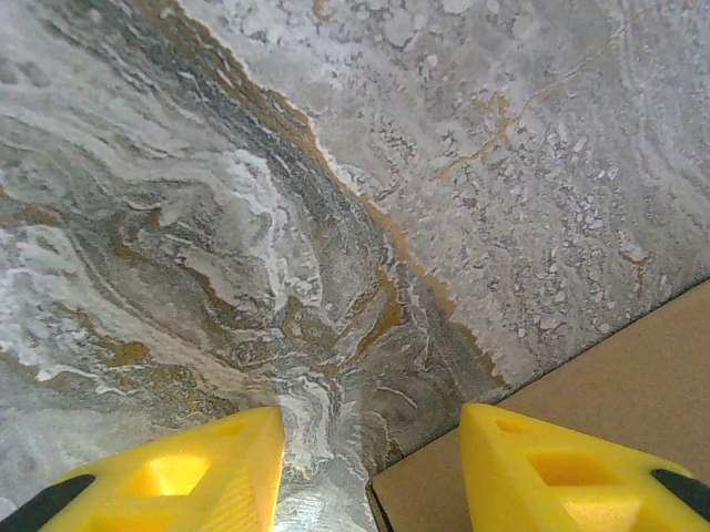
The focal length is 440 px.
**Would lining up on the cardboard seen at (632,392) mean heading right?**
Yes.

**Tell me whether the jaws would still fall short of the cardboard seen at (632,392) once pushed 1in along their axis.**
No.

